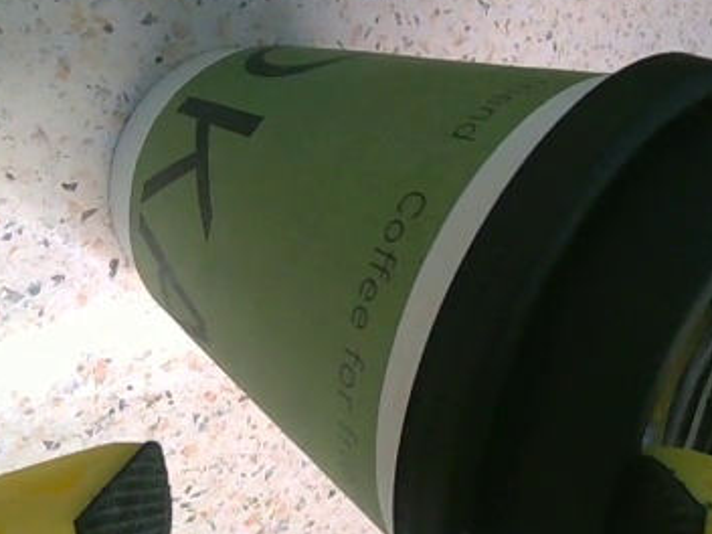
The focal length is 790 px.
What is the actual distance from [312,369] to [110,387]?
0.092 m

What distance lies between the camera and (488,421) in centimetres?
8.9

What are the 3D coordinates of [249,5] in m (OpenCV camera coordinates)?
(-0.024, -0.059, 0.173)

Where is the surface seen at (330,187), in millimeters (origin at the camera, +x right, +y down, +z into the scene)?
(-4, -11, 110)

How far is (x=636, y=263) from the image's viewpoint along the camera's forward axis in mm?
87

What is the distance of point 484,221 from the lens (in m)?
0.090

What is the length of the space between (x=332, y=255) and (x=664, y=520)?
5.0 cm

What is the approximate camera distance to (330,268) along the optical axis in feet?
0.345

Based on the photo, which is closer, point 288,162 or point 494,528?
point 494,528

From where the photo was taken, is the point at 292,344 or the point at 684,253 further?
the point at 292,344

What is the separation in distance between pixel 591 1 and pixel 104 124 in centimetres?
17.8

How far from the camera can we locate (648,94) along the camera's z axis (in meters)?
0.092

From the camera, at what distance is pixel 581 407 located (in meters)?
0.086

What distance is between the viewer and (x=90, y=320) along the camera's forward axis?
0.174 metres

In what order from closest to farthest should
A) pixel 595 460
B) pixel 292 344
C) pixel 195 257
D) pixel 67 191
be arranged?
pixel 595 460
pixel 292 344
pixel 195 257
pixel 67 191

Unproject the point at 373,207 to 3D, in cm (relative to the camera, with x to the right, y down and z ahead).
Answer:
(0.2, -0.8, 10.3)

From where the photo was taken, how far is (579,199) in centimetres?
8.5

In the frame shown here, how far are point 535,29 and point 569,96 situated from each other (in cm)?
16.1

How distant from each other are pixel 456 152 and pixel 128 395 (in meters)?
0.119

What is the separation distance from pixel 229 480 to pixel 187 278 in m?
0.099

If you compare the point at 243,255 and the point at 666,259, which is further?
the point at 243,255

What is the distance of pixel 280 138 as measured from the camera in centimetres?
12.4

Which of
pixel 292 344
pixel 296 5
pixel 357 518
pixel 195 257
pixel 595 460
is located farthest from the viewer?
pixel 357 518
